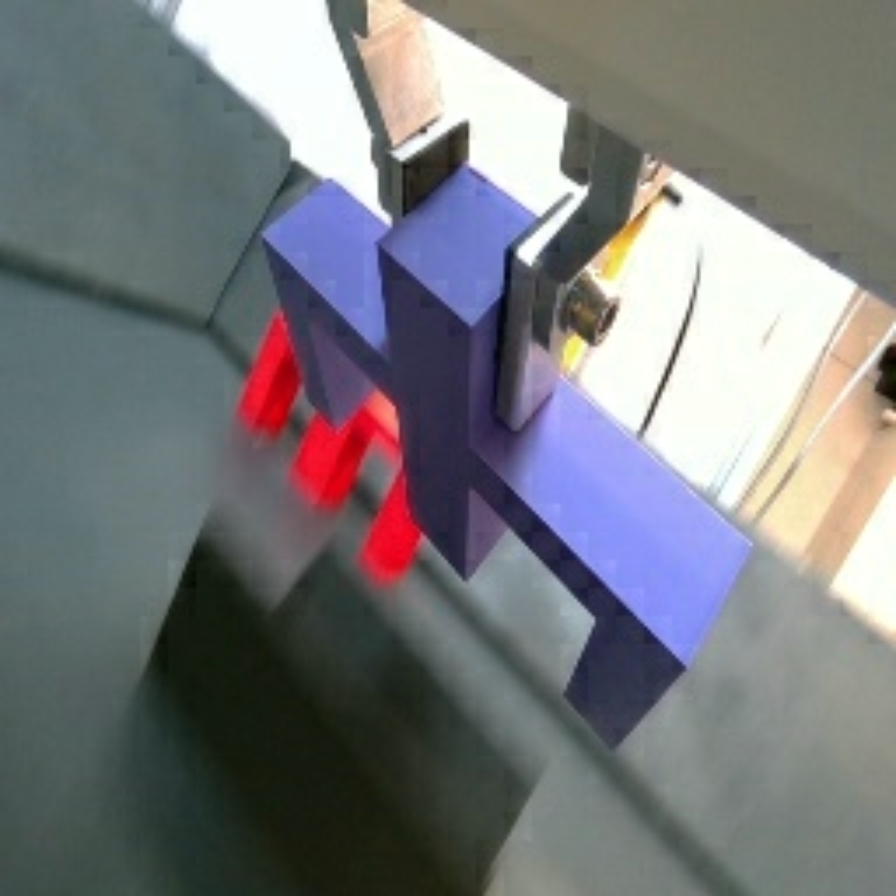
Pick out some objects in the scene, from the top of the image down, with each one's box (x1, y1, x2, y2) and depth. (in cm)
1. red plastic block: [238, 312, 301, 438]; 40.4 cm
2. red plastic block: [360, 472, 420, 584]; 35.1 cm

